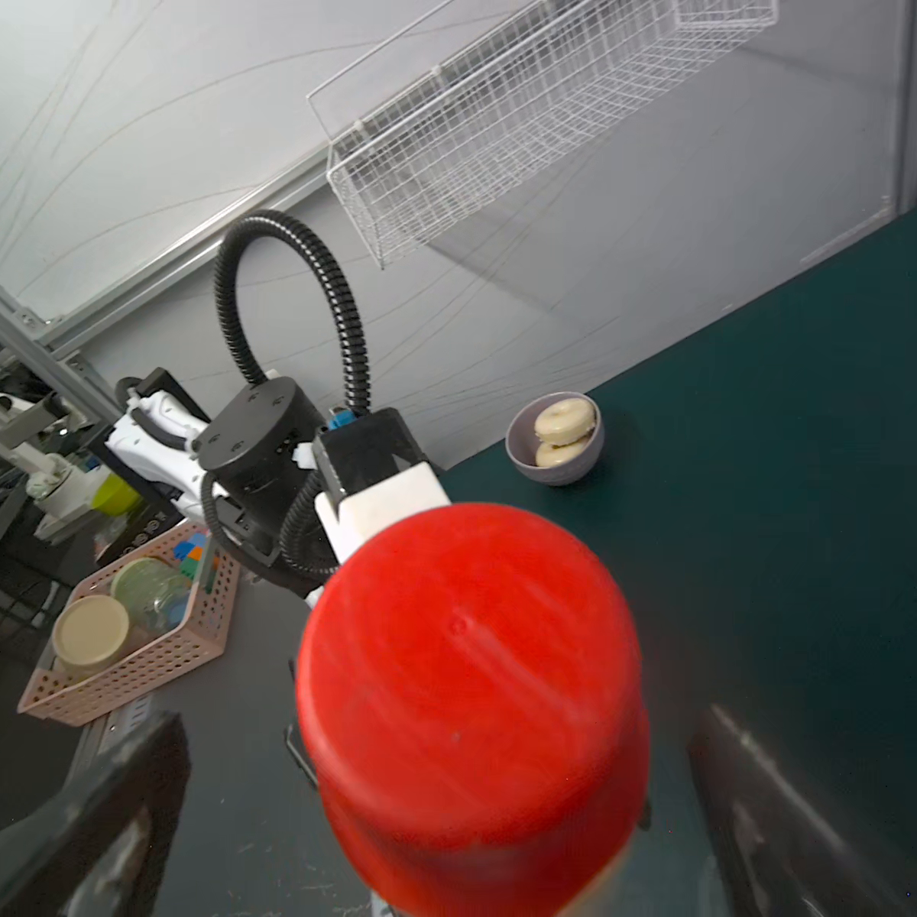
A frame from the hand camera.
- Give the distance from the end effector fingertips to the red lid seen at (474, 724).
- 1.4 cm
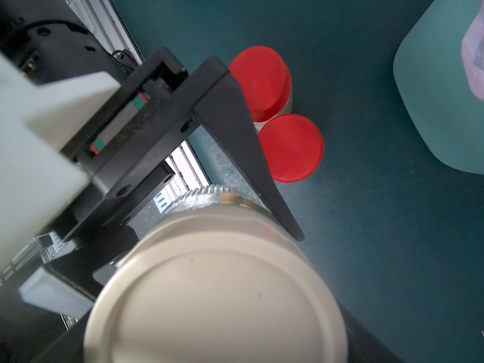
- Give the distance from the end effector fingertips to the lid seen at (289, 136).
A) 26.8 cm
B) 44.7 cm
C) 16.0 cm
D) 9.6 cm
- C)
